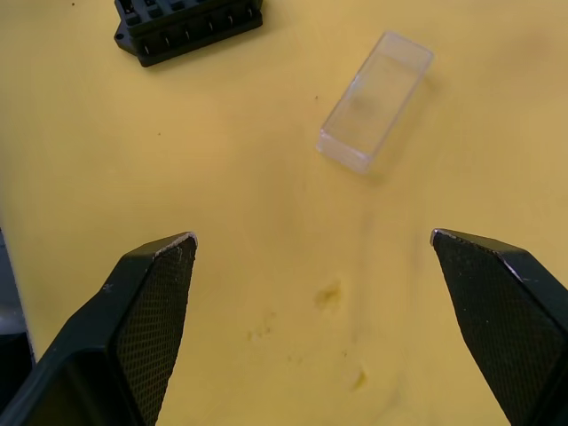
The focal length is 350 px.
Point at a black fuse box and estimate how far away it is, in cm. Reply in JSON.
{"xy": [158, 30], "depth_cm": 22.0}
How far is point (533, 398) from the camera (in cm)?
6.3
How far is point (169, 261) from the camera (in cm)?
8.0
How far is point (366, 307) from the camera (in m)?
0.199
